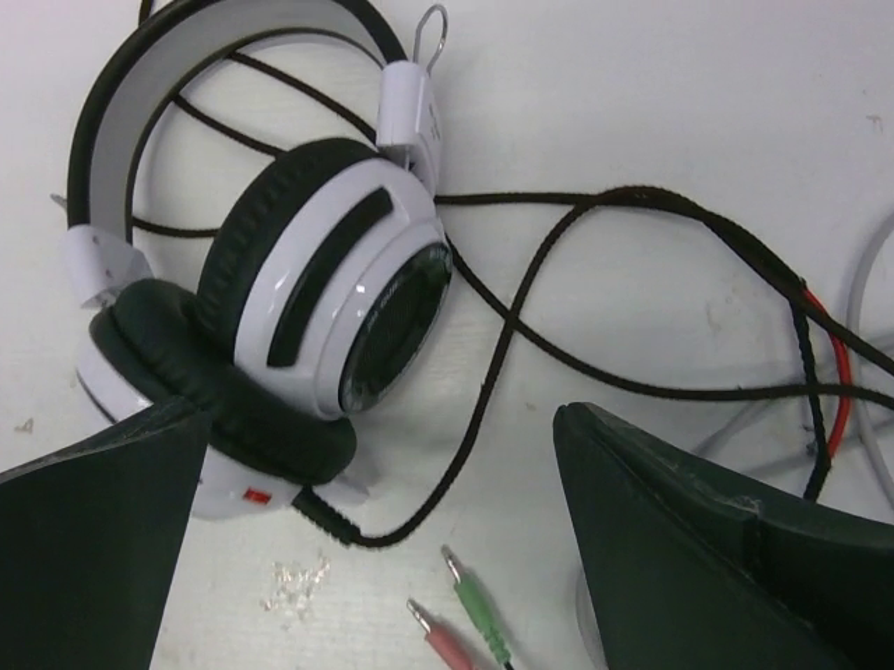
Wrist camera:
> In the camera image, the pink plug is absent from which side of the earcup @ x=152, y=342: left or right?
Left.
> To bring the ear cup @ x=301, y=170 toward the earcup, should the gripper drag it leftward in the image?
Yes.
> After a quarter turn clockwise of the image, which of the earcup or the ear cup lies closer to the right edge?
The ear cup.
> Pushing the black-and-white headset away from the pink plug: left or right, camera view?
Left.
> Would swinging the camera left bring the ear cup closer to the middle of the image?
Yes.
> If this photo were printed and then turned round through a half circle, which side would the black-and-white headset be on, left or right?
Right.
